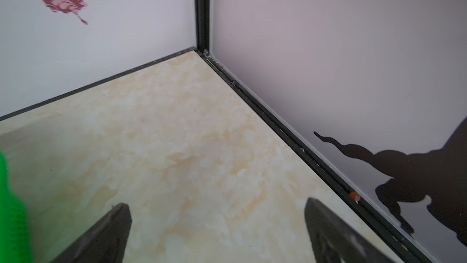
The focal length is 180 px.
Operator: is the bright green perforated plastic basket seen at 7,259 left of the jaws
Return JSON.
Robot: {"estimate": true}
